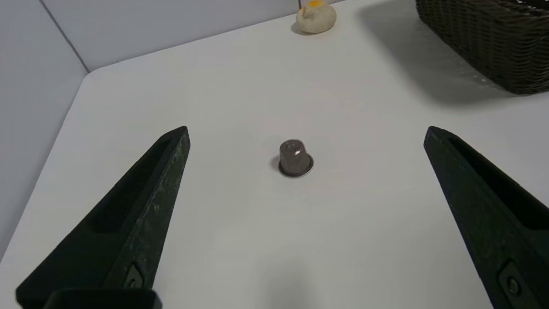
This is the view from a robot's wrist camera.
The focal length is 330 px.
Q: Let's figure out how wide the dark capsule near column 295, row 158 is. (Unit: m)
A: 0.033
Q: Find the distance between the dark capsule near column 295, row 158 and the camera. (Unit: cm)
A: 30.9
